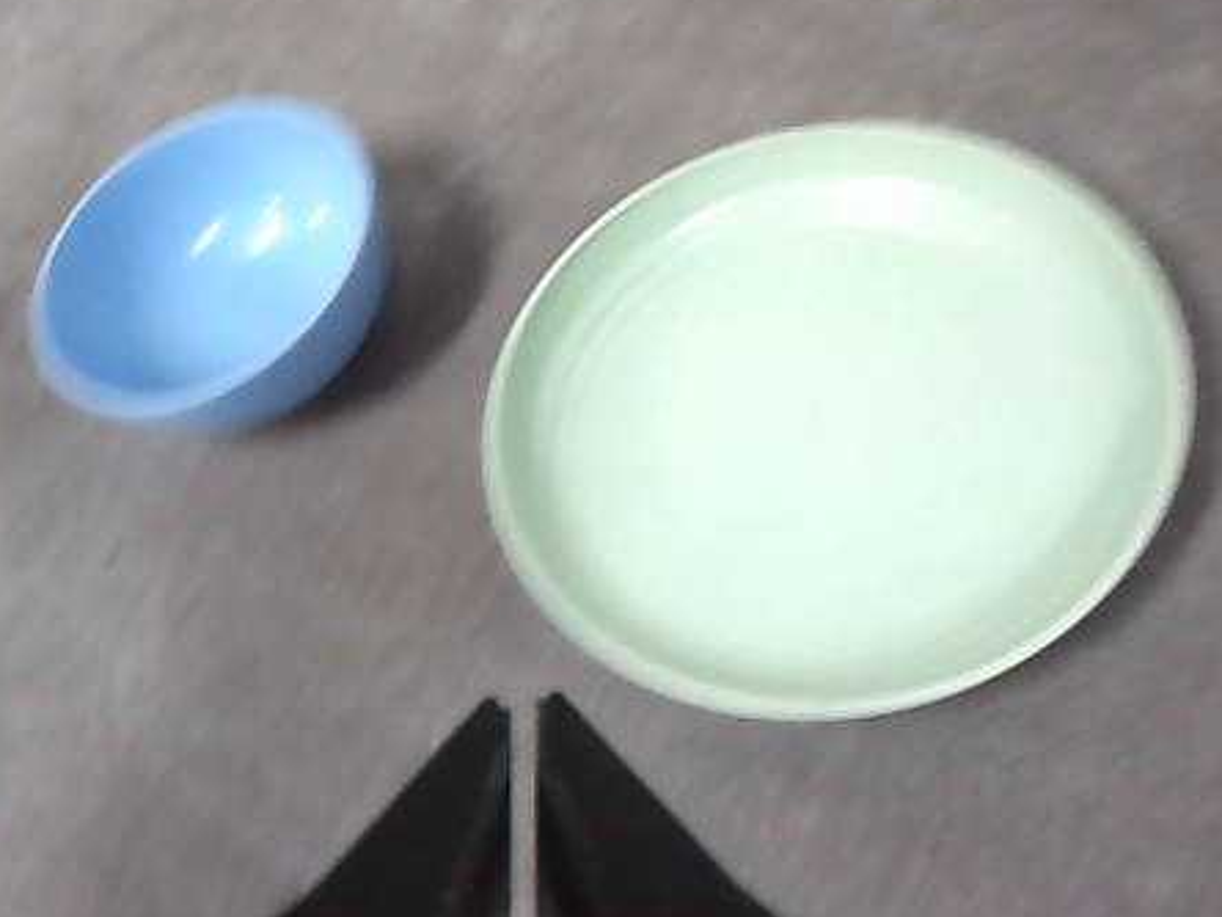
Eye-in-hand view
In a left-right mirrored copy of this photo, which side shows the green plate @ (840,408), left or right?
Left

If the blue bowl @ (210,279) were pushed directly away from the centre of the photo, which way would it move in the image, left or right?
Left

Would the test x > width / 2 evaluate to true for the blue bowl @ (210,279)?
No

